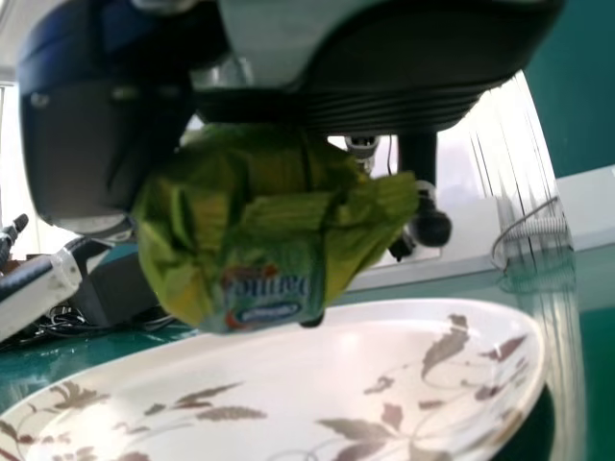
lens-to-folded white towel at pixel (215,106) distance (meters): folded white towel not found
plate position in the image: (452,384)
